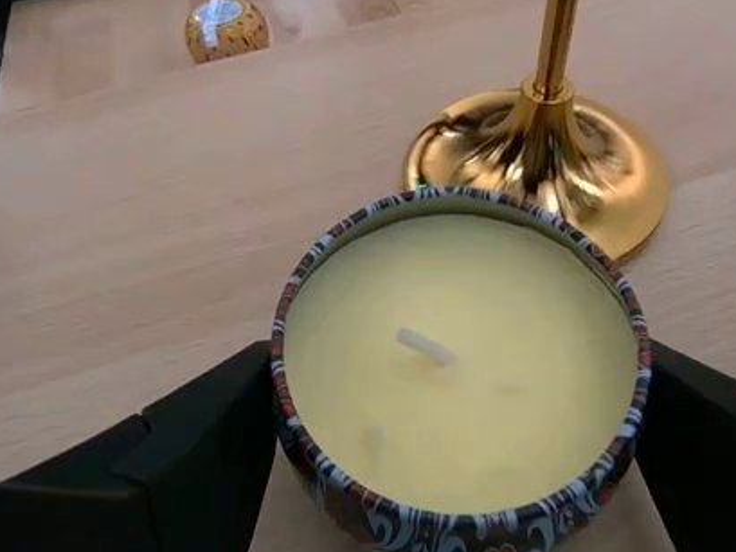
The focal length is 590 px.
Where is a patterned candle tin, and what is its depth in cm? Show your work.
Location: (459, 369)
Edge pixels: (274, 380), (648, 380)
Size in pixels = 648 - 274 = 374 px
True size ≈ 5.6 cm
Depth = focal length · true size / size in pixels = 590 · 5.6 / 374 = 8.8 cm
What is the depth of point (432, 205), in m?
0.106
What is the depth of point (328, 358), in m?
0.095
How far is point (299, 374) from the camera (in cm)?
9.2
